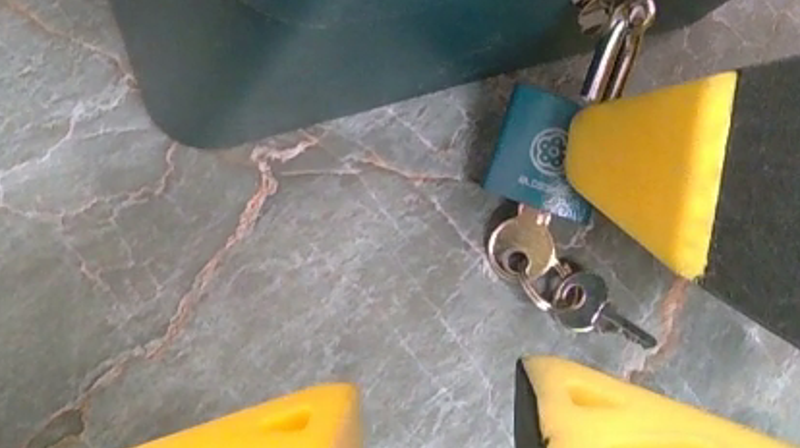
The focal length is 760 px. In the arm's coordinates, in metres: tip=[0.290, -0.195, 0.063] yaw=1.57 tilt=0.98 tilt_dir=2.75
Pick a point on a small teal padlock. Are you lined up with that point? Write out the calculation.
Small teal padlock: pixel (530, 159)
Where the gripper would land if it went straight down: (297, 418)
Error right in the picture ≈ 0.042 m
Error up in the picture ≈ 0.051 m
Picture right, in the arm's axes = (cos(yaw), sin(yaw)) = (cos(1.57), sin(1.57)) = (0.001, 1.000)
Picture up, in the arm's axes = (-sin(yaw), cos(yaw)) = (-1.000, 0.001)
Move = error right × picture right + error up × picture up = 0.042 × (0.001, 1.000) + 0.051 × (-1.000, 0.001) = (-0.051, 0.042) m
New position = tip + move = (0.290, -0.195) + (-0.051, 0.042) = (0.239, -0.153) m
Distance to move = √((-0.051)² + 0.042²) = 0.066 m
Lined up (within 0.02 m)? 0.066 ≥ 0.02, so no
